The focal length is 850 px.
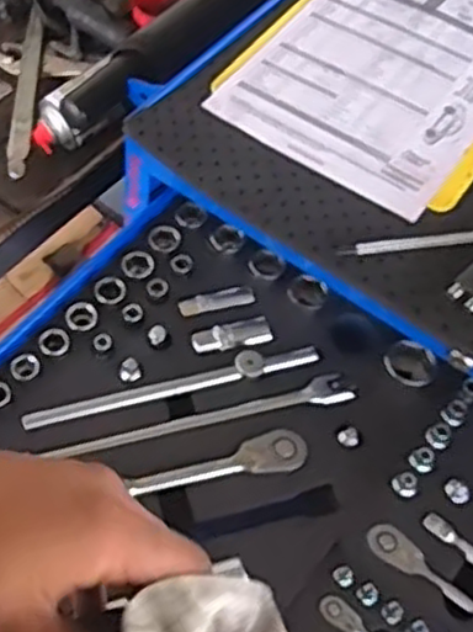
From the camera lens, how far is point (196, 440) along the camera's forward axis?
677 mm

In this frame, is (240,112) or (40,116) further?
(40,116)

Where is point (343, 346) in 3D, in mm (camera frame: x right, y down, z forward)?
(86, 24, 735)

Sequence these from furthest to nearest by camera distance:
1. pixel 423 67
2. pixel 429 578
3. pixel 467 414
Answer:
pixel 423 67, pixel 467 414, pixel 429 578

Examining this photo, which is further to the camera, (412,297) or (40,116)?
(40,116)

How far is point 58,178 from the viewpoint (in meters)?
0.863

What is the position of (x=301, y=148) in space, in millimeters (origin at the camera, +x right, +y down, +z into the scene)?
(54, -146, 740)

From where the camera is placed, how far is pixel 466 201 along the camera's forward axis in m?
0.725

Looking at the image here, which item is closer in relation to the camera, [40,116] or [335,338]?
[335,338]

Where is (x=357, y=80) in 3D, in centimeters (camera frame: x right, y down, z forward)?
(10.9, -21.7, 78.9)

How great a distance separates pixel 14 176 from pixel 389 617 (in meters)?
0.538

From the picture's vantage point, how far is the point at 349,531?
2.139ft

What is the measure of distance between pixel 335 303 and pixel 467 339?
129mm

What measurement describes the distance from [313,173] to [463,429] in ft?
0.774

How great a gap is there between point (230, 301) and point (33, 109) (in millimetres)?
338

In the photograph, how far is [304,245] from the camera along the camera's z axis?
691 mm

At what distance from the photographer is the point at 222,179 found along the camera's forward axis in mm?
716

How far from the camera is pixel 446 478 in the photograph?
2.233ft

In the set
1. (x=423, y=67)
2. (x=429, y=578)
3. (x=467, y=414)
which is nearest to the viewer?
(x=429, y=578)

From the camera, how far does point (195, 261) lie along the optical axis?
756 millimetres

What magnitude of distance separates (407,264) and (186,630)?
42.5 cm

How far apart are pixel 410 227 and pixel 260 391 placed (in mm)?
179

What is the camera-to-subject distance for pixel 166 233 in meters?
0.771
